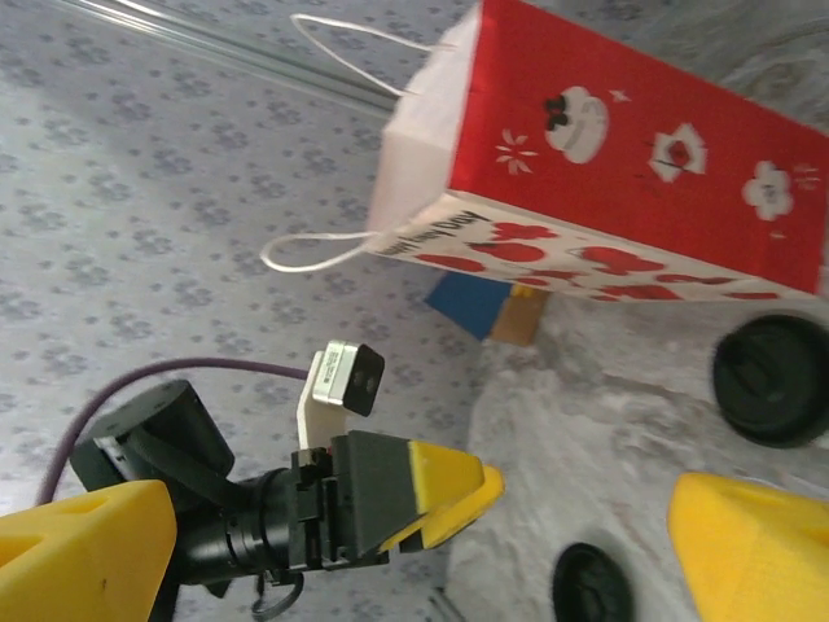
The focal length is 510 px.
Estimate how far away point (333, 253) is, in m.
0.756
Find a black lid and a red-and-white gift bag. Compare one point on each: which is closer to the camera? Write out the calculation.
Black lid: pixel (772, 362), depth ≈ 33.2 cm
Red-and-white gift bag: pixel (557, 161), depth ≈ 26.7 cm
Depths: 26.7 < 33.2
Closer to the camera: red-and-white gift bag
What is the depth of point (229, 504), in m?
0.291
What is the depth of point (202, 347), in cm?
68.8
